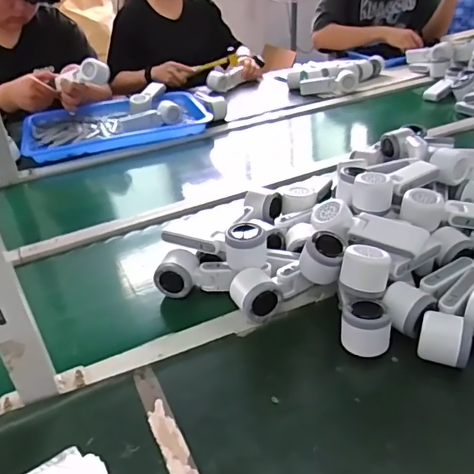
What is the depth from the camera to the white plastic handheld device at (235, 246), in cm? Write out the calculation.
Edges: (162, 239), (267, 238)
Actual size across the line of sight ≈ 15.2 cm
Apparent size = sqrt((267 - 162)^2 + (239 - 238)^2) = 105 px
Focal length ≈ 500 px
Depth = focal length * actual size / apparent size = 500 * 15.2 / 105 = 72.4 cm
